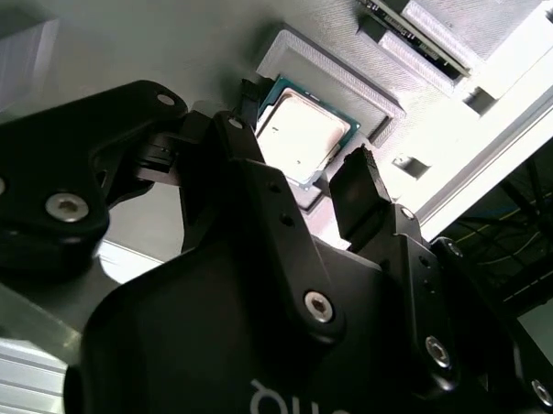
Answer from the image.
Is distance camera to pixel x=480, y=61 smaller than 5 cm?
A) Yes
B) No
B)
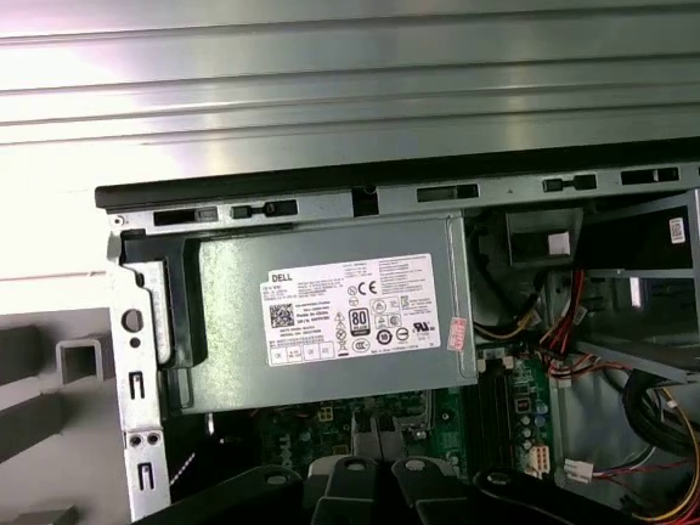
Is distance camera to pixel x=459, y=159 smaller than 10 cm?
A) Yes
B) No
B)
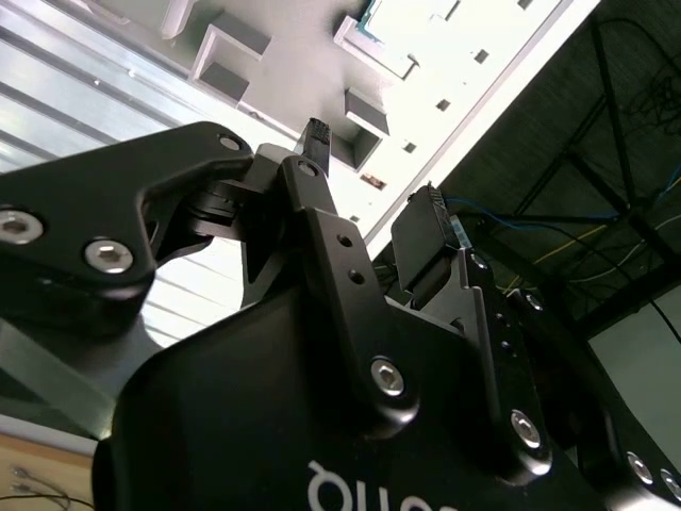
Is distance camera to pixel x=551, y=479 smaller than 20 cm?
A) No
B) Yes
B)
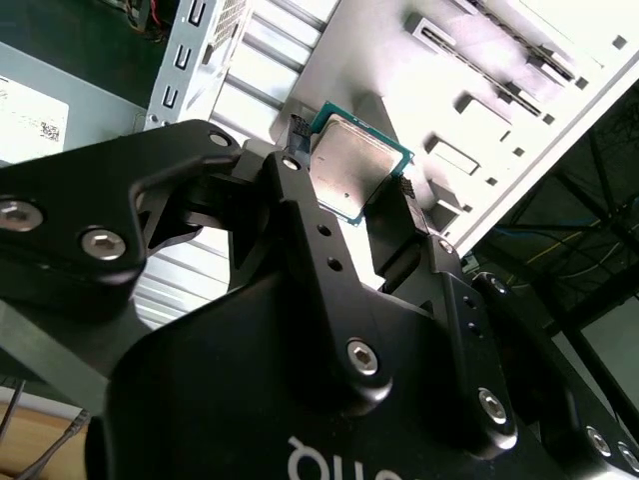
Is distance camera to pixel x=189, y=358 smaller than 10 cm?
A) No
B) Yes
B)
